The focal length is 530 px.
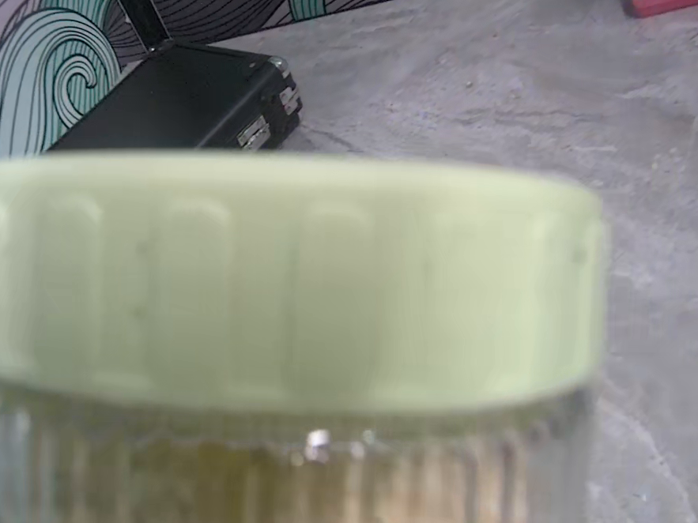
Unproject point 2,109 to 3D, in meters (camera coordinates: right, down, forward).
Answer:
(-0.413, -0.171, 0.567)

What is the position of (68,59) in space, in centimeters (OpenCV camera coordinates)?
(-37.5, -25.3, 65.1)

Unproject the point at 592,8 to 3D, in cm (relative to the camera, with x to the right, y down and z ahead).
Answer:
(18.8, -19.2, 48.4)

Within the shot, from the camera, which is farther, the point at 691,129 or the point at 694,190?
the point at 691,129

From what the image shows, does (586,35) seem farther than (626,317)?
Yes

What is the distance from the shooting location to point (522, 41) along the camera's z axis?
484mm

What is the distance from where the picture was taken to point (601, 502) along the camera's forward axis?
26.8 centimetres

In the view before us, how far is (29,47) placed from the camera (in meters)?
0.596

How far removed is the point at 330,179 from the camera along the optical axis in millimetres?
47

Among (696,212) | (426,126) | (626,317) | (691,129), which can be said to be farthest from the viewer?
(426,126)

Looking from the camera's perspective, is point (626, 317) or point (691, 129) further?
point (691, 129)

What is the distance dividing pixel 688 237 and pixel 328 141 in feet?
0.866

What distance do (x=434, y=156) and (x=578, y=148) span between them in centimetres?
9.4

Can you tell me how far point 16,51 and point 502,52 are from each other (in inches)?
21.13

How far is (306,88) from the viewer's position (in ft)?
1.777

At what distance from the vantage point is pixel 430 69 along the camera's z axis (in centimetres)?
49.9

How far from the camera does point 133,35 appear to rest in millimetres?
756

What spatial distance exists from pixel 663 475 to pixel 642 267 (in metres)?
0.109

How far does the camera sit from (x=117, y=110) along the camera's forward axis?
51.4 centimetres

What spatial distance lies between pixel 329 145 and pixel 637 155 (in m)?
0.222

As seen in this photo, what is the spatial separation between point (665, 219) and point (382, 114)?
8.83 inches

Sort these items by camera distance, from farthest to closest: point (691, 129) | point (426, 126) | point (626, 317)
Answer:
point (426, 126) → point (691, 129) → point (626, 317)

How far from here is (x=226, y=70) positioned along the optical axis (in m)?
0.489
